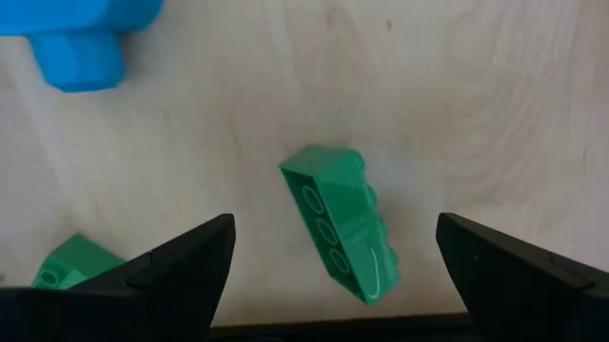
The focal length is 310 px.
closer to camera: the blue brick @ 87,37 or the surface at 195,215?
It's the blue brick @ 87,37.

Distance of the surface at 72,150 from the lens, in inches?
Around 5.8 inches.

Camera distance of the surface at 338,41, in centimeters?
12.3 centimeters or so.

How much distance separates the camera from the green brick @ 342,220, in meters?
Close to 0.118 meters.

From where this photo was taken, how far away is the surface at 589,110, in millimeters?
Somewhere near 127 millimeters.

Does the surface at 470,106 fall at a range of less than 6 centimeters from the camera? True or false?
False.

